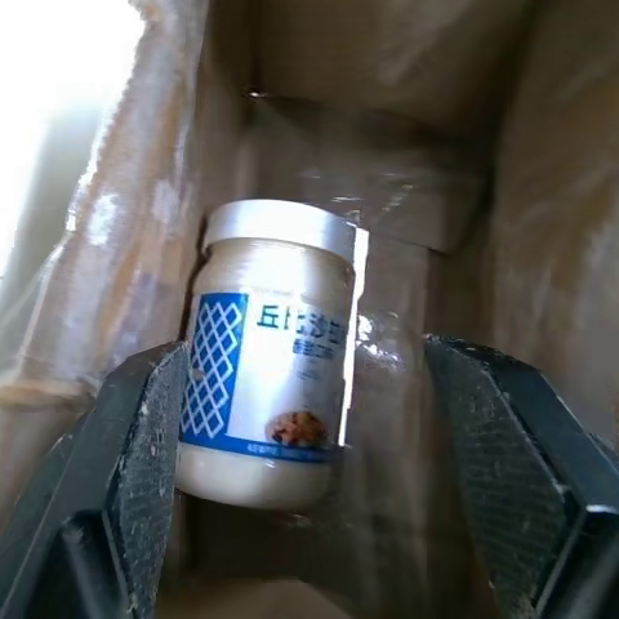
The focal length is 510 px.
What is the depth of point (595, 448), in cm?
6.4
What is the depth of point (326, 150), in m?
0.158
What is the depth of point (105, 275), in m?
0.082
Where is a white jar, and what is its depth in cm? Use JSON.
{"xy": [275, 284], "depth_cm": 11.8}
